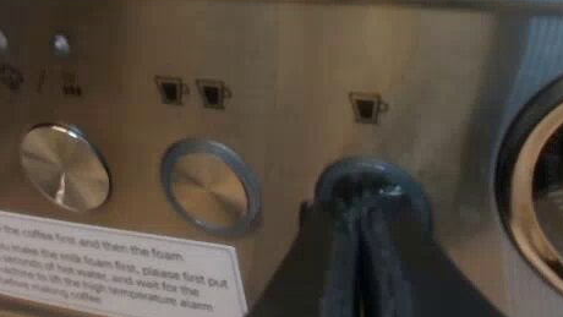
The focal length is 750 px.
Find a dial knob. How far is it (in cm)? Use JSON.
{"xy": [64, 165], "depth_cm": 13.9}
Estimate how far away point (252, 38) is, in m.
0.114
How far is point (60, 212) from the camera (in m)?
0.146
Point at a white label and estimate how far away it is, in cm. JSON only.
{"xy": [164, 282], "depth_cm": 14.6}
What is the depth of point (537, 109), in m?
0.105
